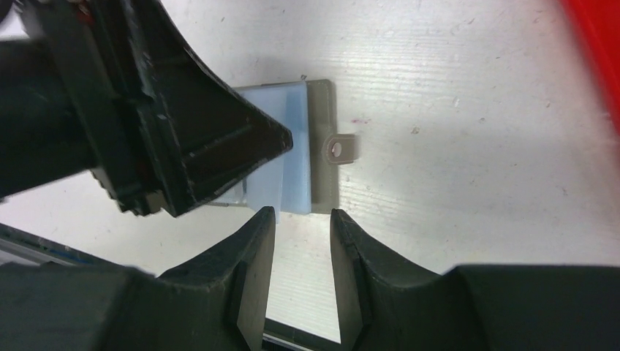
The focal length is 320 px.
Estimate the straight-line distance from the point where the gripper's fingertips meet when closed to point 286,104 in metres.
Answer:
0.111

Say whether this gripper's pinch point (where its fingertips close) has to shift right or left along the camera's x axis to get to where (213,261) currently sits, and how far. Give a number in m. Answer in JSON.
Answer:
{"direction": "left", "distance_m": 0.021}

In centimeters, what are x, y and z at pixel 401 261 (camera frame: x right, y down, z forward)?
(2.5, 2.3, 8.4)

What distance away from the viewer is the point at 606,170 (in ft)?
0.643

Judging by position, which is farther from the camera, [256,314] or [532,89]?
[532,89]

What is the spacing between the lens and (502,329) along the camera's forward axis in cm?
3.0

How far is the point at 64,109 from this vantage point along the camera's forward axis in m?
0.114

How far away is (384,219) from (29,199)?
16.96 inches

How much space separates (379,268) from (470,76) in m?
0.185

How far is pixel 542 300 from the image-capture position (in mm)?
32

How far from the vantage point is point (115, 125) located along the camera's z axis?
11.8 centimetres

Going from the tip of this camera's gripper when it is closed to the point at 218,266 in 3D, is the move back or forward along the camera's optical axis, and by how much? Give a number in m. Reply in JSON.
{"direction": "back", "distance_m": 0.072}

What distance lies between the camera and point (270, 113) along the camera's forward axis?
246 millimetres

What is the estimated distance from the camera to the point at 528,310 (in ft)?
0.102

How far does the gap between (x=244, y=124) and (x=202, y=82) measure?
3.1cm

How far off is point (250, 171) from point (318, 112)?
0.097 meters

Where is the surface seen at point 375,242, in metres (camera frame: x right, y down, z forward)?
(0.021, 0.021, 0.100)

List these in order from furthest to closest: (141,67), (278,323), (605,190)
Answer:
(278,323), (605,190), (141,67)

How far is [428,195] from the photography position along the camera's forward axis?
0.234 meters

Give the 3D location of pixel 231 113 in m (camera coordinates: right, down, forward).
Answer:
(-0.039, -0.031, 0.162)

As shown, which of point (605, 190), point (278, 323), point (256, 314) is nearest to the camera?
point (256, 314)

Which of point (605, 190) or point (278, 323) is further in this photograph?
point (278, 323)

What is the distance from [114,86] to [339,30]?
0.545 ft

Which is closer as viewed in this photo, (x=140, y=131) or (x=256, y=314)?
(x=256, y=314)

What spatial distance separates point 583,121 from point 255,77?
230mm

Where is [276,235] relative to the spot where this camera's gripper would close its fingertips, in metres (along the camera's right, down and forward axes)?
(-0.024, 0.035, 0.133)

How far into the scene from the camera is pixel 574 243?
0.685 feet
